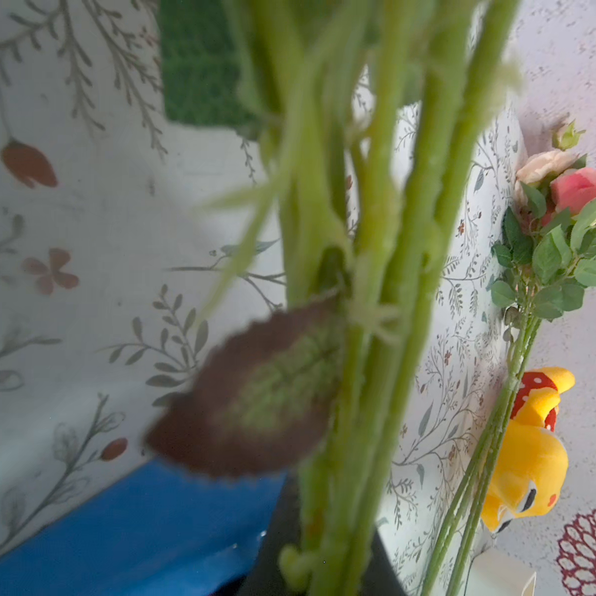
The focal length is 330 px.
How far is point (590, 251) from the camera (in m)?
0.39
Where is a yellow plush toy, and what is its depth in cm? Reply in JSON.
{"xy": [532, 458], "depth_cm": 36.5}
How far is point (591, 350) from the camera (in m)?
0.58
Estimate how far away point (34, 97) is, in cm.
8.0
